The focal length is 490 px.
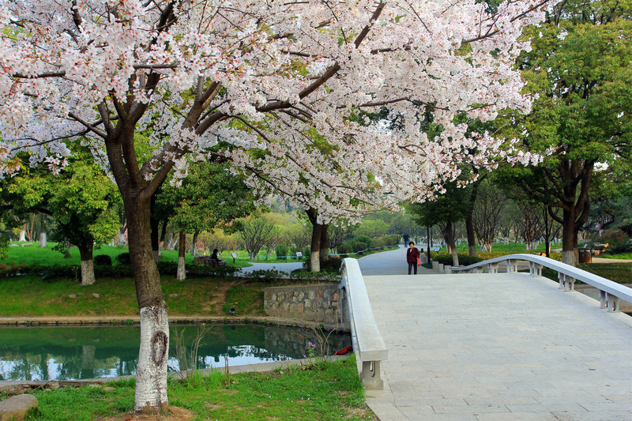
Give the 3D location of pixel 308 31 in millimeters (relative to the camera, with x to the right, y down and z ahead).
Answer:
(-105, -2507, 6832)

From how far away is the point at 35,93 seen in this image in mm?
4648

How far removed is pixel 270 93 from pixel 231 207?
1079 cm

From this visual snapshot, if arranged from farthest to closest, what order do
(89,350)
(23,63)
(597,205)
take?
1. (597,205)
2. (89,350)
3. (23,63)

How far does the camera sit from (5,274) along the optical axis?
842 inches

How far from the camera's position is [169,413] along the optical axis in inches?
219

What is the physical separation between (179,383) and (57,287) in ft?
51.0

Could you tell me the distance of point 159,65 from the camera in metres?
4.59

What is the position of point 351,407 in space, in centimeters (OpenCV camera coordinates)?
(40, 224, 552)

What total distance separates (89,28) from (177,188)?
13.7m

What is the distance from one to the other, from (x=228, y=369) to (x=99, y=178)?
11977 mm

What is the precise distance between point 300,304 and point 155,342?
39.8 feet

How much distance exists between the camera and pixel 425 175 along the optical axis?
328 inches

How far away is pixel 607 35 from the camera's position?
16859mm

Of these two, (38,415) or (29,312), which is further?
(29,312)

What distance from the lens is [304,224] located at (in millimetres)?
40375

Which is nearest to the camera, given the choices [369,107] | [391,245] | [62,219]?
[369,107]

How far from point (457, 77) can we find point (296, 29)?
2.36 metres

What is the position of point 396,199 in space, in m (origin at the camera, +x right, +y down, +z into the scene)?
(1.57, -0.22, 9.50)

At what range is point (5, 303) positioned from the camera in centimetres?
1886

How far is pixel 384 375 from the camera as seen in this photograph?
6.68 m

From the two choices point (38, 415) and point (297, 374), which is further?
point (297, 374)
